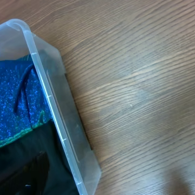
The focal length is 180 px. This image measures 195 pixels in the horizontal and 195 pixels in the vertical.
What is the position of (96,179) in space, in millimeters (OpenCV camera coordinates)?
(-1, 194, 419)

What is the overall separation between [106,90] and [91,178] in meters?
0.199

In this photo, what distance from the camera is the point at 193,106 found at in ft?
1.209

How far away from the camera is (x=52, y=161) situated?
342mm

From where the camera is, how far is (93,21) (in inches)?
16.98

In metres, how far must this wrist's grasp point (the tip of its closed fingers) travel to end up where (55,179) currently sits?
0.303

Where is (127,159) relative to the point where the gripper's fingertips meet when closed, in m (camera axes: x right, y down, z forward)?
(0.059, 0.117, 0.328)

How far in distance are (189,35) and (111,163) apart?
35.3 centimetres

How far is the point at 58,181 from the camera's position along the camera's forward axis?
357mm

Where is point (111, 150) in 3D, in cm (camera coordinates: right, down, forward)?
(3.5, 13.0, 43.4)

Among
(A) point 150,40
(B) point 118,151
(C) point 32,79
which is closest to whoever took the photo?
(C) point 32,79

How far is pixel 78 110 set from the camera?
45.5 centimetres

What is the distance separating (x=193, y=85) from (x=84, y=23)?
29.9 cm

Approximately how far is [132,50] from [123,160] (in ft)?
0.873

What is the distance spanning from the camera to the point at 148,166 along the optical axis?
0.407 m

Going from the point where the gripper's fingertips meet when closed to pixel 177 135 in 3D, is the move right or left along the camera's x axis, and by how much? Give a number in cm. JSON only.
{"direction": "right", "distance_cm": 16.9}

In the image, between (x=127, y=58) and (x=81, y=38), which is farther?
(x=81, y=38)

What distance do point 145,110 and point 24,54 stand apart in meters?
0.311

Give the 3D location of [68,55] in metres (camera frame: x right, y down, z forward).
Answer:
(-0.072, -0.106, 0.456)

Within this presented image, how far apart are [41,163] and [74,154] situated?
0.252m

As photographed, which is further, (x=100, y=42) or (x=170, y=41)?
(x=100, y=42)

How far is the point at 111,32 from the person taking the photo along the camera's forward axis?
1.375 ft

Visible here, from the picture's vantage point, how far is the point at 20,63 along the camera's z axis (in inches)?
14.55

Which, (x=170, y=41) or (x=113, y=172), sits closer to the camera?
(x=170, y=41)

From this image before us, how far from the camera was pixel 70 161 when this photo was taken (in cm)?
32.2

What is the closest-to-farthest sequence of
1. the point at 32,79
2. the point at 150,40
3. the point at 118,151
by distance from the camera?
the point at 32,79, the point at 150,40, the point at 118,151

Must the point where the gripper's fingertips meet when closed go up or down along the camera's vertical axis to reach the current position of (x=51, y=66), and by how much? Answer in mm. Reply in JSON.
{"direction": "up", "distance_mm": 97}
